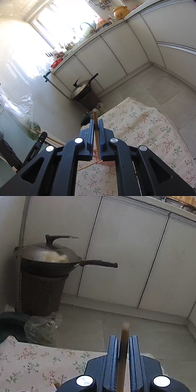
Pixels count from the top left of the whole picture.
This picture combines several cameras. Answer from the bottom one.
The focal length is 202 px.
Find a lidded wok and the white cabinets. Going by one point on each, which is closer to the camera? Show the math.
Lidded wok: at (50, 257), depth ≈ 83.5 cm
White cabinets: at (132, 252), depth ≈ 117.5 cm
Depths: 83.5 < 117.5
Closer: lidded wok
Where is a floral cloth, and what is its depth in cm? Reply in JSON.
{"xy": [21, 366], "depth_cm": 41.8}
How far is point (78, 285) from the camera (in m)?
1.220
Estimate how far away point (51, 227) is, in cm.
103.6
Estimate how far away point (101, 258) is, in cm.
116.3
